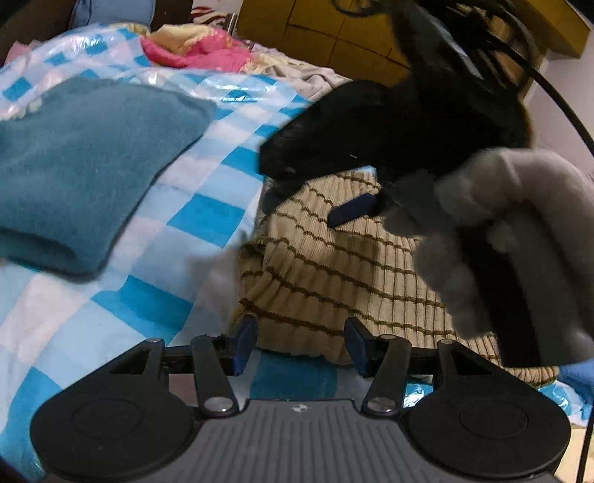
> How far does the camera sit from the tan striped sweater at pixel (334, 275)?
About 0.20 m.
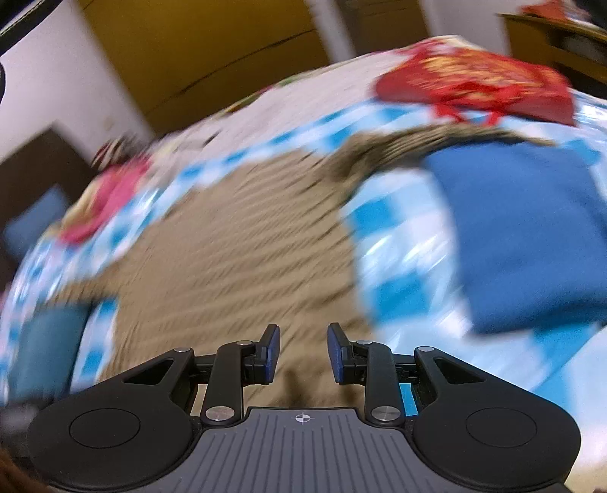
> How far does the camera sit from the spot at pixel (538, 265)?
About 0.14 m.
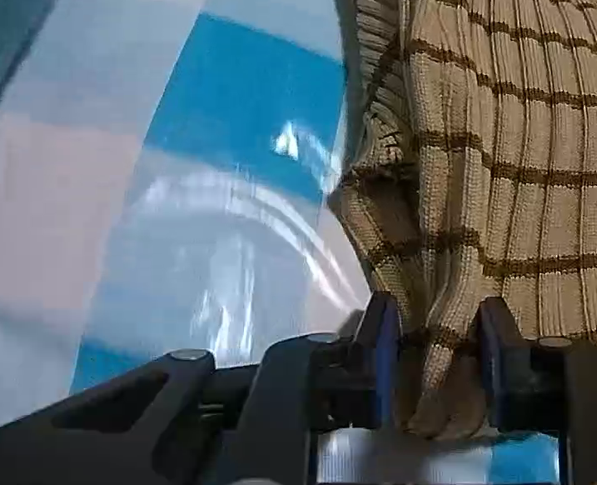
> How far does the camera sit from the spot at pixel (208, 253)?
About 0.16 m.
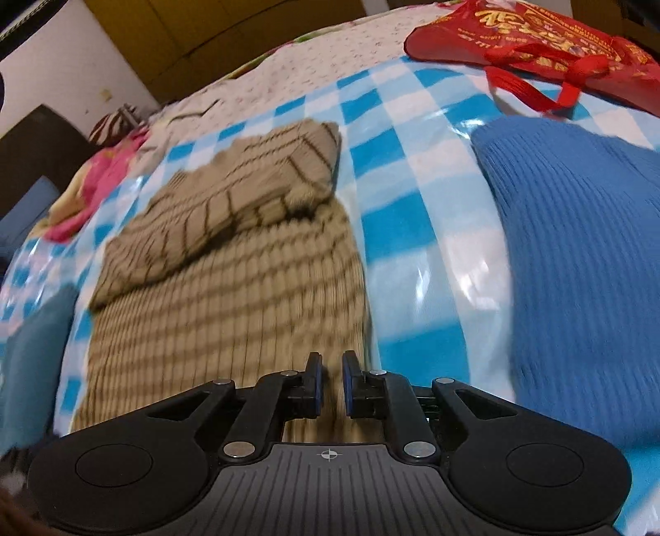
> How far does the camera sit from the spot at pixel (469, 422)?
About 0.06 m.
